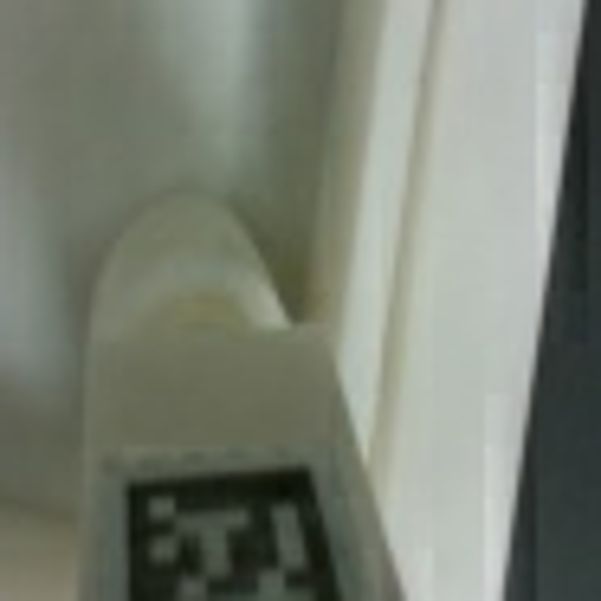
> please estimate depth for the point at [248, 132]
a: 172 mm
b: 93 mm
a
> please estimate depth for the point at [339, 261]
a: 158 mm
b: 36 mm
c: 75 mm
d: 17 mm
a
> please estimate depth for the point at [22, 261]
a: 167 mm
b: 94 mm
a
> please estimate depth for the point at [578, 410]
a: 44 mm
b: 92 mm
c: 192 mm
c
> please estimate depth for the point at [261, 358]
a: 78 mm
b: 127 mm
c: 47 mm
b
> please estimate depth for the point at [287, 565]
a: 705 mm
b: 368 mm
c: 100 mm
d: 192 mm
c
